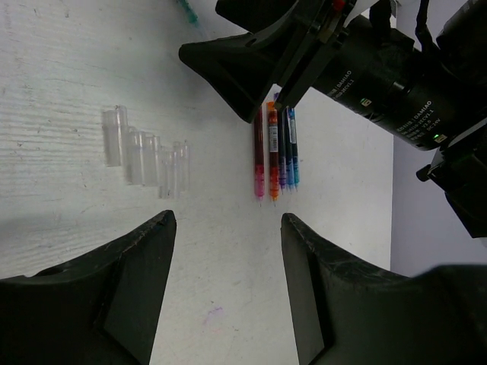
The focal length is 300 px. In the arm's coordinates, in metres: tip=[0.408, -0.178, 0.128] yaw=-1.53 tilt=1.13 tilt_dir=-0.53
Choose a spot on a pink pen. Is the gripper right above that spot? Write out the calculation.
Pink pen: at (259, 182)
Where the gripper would land: (119, 205)
Gap right in the picture ≈ 0.158 m
Gap up in the picture ≈ 0.017 m
Picture right, in the arm's axes = (cos(yaw), sin(yaw)) = (cos(-1.53), sin(-1.53)) = (0.041, -0.999)
Picture up, in the arm's axes = (-sin(yaw), cos(yaw)) = (0.999, 0.041)
Move = gap right * picture right + gap up * picture up = 0.158 * (0.041, -0.999) + 0.017 * (0.999, 0.041) = (0.023, -0.157) m
Goal = tip + move = (0.408, -0.178) + (0.023, -0.157) = (0.431, -0.335) m
Length of the move = sqrt(0.023^2 + (-0.157)^2) = 0.159 m
Lined up (within 0.02 m)? 0.159 >= 0.02, so no
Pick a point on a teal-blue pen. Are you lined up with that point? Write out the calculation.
Teal-blue pen: at (291, 115)
Where the gripper would land: (119, 205)
Gap right in the picture ≈ 0.213 m
Gap up in the picture ≈ 0.098 m
Picture right, in the arm's axes = (cos(yaw), sin(yaw)) = (cos(-1.53), sin(-1.53)) = (0.041, -0.999)
Picture up, in the arm's axes = (-sin(yaw), cos(yaw)) = (0.999, 0.041)
Move = gap right * picture right + gap up * picture up = 0.213 * (0.041, -0.999) + 0.098 * (0.999, 0.041) = (0.107, -0.209) m
Goal = tip + move = (0.408, -0.178) + (0.107, -0.209) = (0.515, -0.387) m
Length of the move = sqrt(0.107^2 + (-0.209)^2) = 0.235 m
Lined up (within 0.02 m)? 0.235 >= 0.02, so no
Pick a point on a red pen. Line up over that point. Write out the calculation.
Red pen: at (275, 189)
Where the gripper would land: (119, 205)
Gap right in the picture ≈ 0.185 m
Gap up in the picture ≈ 0.007 m
Picture right, in the arm's axes = (cos(yaw), sin(yaw)) = (cos(-1.53), sin(-1.53)) = (0.041, -0.999)
Picture up, in the arm's axes = (-sin(yaw), cos(yaw)) = (0.999, 0.041)
Move = gap right * picture right + gap up * picture up = 0.185 * (0.041, -0.999) + 0.007 * (0.999, 0.041) = (0.015, -0.185) m
Goal = tip + move = (0.408, -0.178) + (0.015, -0.185) = (0.423, -0.363) m
Length of the move = sqrt(0.015^2 + (-0.185)^2) = 0.186 m
Lined up before moving (within 0.02 m)? 0.186 >= 0.02, so no
